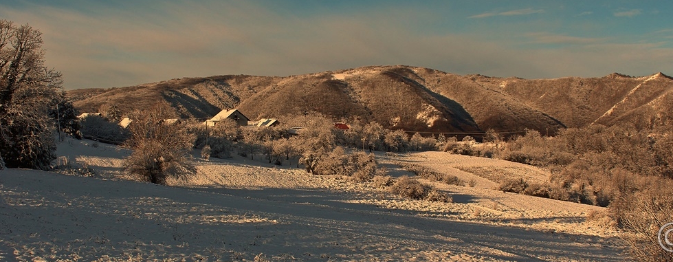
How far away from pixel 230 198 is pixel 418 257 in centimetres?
1240

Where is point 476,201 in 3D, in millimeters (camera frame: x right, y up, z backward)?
(10369, -5196, -30485)

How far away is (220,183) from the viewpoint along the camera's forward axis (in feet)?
105

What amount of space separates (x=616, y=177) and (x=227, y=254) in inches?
1605

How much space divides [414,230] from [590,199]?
25272 mm

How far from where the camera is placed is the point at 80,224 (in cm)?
1115

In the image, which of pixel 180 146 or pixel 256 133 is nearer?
pixel 180 146

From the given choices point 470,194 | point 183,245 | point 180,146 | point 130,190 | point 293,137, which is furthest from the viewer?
point 293,137

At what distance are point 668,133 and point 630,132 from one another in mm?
4193

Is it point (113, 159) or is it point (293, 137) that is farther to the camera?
point (293, 137)

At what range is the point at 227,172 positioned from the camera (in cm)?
3613

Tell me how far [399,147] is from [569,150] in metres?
27.4

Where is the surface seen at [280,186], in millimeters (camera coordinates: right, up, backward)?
(-4345, -4354, -32204)

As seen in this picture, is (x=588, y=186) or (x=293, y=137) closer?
(x=588, y=186)

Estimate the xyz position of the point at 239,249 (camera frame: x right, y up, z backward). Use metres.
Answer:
(-2.51, -3.07, -10.68)

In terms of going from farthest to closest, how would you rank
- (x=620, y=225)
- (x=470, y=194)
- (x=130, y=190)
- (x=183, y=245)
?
1. (x=470, y=194)
2. (x=620, y=225)
3. (x=130, y=190)
4. (x=183, y=245)

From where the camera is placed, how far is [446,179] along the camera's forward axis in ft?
129

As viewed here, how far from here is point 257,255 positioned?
10190mm

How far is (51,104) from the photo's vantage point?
2422 cm

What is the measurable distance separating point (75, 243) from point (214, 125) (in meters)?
55.5

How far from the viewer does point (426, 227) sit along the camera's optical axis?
1881 centimetres

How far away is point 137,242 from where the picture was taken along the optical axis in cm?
1018

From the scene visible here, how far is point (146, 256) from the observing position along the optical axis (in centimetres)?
903
